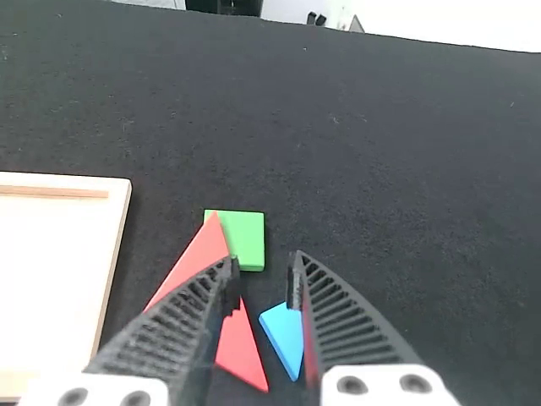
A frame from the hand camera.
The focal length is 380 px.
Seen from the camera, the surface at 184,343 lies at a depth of 9 centimeters.
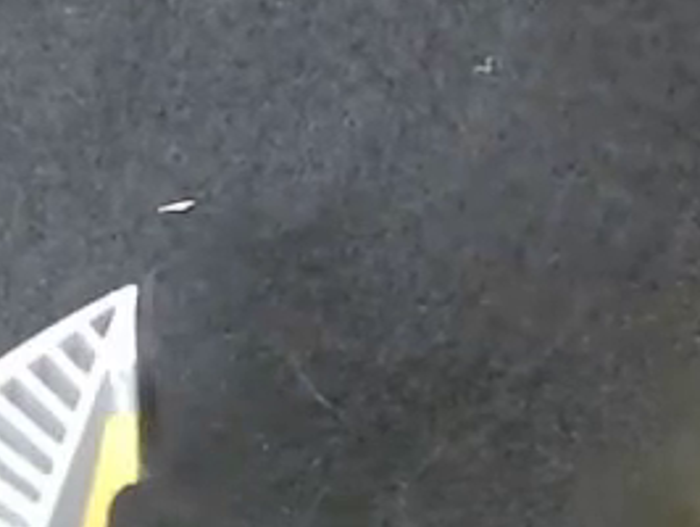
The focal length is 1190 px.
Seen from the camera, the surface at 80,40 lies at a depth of 14 centimeters.
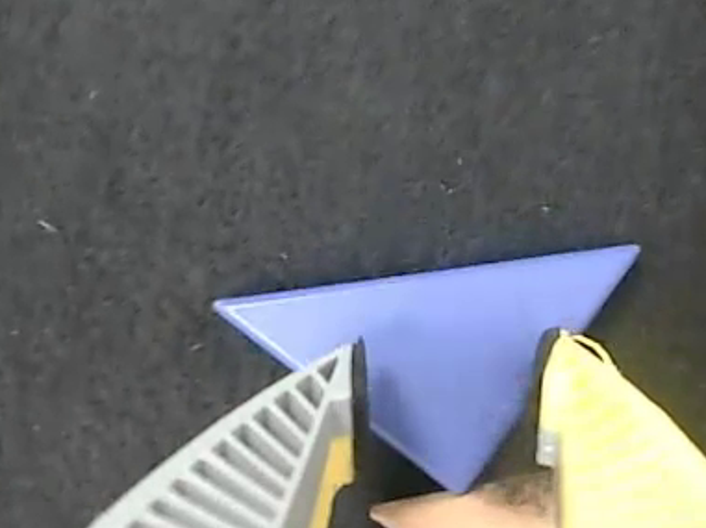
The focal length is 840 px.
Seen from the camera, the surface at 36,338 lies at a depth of 14 centimeters.
